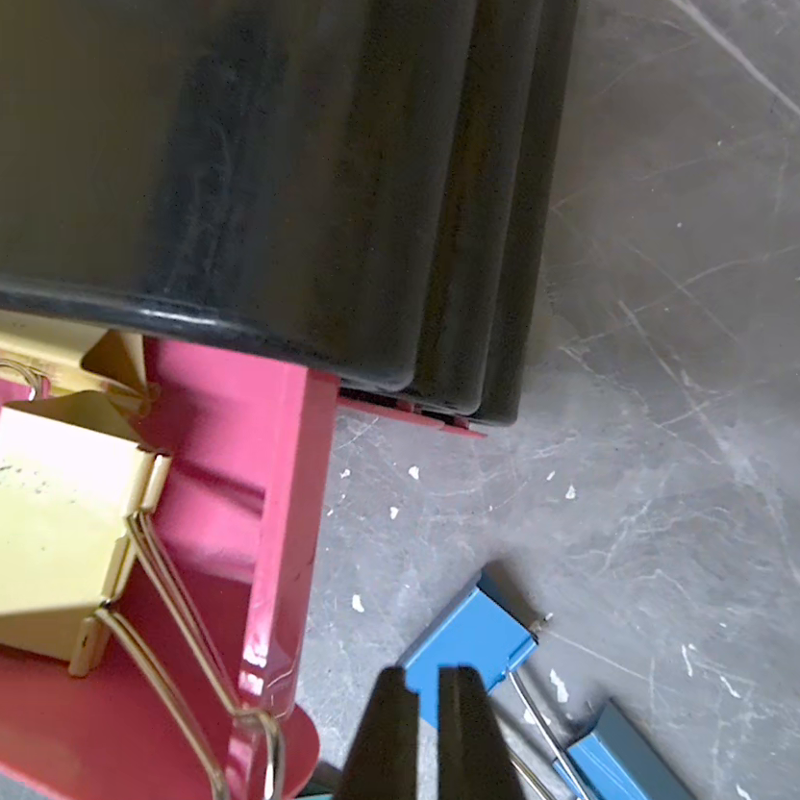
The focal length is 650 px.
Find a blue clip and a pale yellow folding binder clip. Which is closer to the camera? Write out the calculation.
Blue clip: at (474, 634), depth ~ 23.9 cm
Pale yellow folding binder clip: at (89, 358), depth ~ 15.1 cm
Comparison: 15.1 < 23.9
Closer: pale yellow folding binder clip
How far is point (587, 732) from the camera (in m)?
0.237
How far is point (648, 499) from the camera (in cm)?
24.6
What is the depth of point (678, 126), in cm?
26.8
